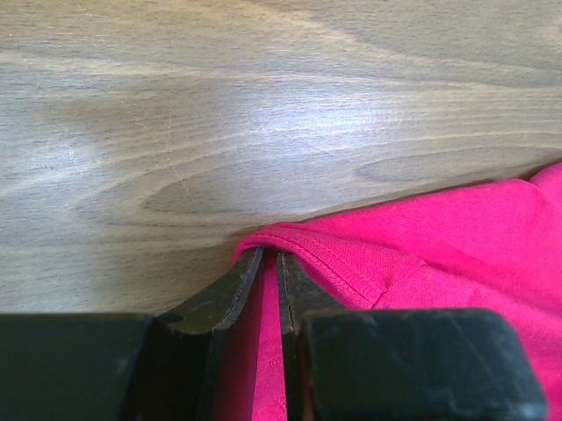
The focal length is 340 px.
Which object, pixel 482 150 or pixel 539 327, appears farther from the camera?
pixel 539 327

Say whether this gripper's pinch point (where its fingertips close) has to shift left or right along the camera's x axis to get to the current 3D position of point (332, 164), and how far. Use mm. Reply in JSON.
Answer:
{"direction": "right", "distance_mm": 28}

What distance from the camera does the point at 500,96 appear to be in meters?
0.188

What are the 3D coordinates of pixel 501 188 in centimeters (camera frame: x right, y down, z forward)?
(12.0, -1.5, 18.7)

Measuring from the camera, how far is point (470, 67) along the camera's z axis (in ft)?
0.579

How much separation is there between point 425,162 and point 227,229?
0.107 m

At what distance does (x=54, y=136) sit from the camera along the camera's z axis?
117 millimetres

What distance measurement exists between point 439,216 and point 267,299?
97 millimetres

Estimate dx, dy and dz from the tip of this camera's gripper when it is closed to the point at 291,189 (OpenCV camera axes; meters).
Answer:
(0.010, -0.028, 0.004)

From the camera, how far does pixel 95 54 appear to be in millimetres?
116

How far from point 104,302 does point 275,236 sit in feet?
0.236

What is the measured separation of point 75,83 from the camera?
11.6 centimetres

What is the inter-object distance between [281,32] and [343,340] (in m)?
0.136

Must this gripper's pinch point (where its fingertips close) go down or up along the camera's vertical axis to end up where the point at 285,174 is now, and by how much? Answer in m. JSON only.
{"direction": "up", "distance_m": 0.034}

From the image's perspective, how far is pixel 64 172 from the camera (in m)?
0.120

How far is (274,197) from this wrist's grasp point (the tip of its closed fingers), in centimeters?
2.4

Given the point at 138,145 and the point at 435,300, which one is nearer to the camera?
the point at 138,145

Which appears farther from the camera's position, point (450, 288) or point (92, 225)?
point (450, 288)

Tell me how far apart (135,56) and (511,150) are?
0.664 feet

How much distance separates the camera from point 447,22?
16.6 centimetres

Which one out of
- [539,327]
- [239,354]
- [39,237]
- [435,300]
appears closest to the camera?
[239,354]

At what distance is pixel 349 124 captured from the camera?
0.516 ft

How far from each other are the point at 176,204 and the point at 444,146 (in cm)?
13.9

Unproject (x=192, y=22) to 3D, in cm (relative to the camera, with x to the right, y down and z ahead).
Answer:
(-3.3, -7.1, 12.6)

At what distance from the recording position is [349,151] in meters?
0.160

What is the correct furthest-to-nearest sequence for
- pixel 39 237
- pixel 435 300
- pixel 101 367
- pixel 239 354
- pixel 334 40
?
pixel 435 300
pixel 334 40
pixel 39 237
pixel 239 354
pixel 101 367

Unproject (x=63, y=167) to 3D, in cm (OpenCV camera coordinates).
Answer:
(-7.7, -1.7, 12.0)
